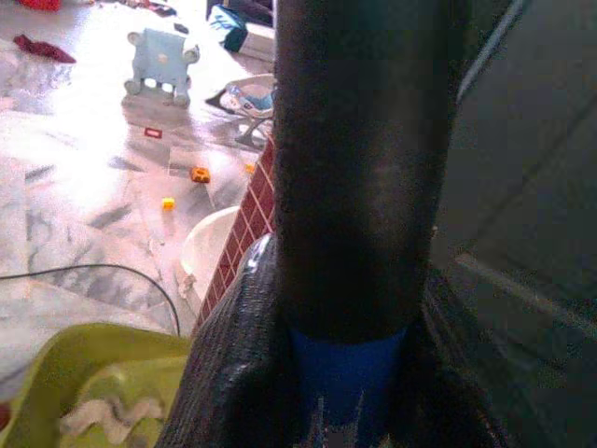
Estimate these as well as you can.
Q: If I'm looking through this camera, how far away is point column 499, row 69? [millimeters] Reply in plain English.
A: In camera coordinates, point column 499, row 69 has a depth of 396 millimeters.
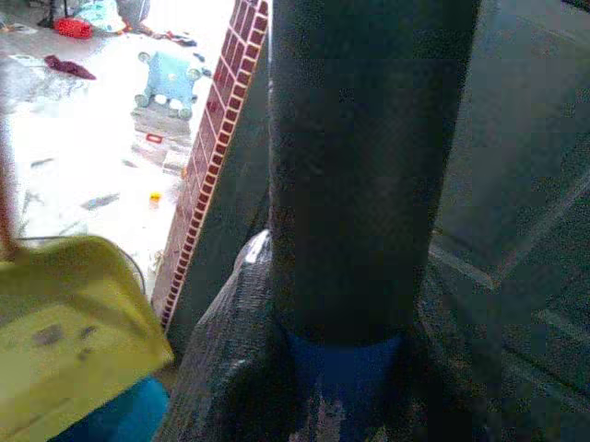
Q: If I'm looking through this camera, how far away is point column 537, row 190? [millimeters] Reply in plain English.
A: In camera coordinates, point column 537, row 190 has a depth of 471 millimeters.
